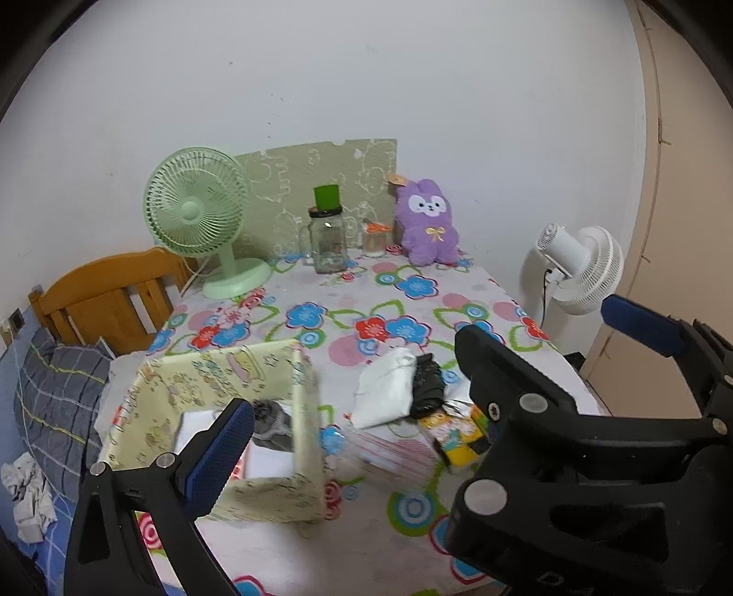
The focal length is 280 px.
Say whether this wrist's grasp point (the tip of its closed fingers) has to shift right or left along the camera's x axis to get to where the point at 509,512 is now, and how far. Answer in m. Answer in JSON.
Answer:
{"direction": "right", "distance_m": 0.025}

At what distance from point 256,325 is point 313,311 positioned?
10.4 centimetres

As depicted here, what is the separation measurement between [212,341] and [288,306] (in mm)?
156

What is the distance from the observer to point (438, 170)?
635 mm

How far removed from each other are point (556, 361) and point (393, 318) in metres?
0.27

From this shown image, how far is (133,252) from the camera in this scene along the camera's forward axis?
1.914 ft

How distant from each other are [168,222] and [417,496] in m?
0.56

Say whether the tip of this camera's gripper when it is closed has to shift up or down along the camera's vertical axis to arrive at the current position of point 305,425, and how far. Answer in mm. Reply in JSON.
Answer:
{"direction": "down", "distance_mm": 45}

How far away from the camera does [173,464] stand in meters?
0.06

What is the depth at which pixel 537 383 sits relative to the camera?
6.1cm

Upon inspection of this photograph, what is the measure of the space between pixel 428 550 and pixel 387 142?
0.74m

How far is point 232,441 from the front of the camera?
0.09m

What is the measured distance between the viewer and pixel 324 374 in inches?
14.48

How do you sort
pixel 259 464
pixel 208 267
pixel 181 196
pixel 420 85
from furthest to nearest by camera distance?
pixel 208 267, pixel 420 85, pixel 181 196, pixel 259 464

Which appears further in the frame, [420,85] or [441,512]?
[420,85]

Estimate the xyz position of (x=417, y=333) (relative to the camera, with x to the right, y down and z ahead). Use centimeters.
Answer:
(7.3, 2.1, 42.8)

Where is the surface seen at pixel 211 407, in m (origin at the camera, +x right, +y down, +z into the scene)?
(-0.193, 0.107, 0.295)

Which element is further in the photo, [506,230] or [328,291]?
[506,230]

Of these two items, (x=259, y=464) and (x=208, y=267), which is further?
(x=208, y=267)

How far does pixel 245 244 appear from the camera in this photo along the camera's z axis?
0.67m

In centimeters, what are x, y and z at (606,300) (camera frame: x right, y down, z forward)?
(13.6, -1.1, 11.9)

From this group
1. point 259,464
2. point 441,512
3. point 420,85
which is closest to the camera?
point 441,512

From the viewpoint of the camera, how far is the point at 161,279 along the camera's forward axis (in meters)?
0.66

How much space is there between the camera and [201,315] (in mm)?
502

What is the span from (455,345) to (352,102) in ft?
2.16

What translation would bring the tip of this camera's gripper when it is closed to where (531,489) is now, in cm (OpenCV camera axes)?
(3.1, -0.3, -9.1)

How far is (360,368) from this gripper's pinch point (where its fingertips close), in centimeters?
24.6
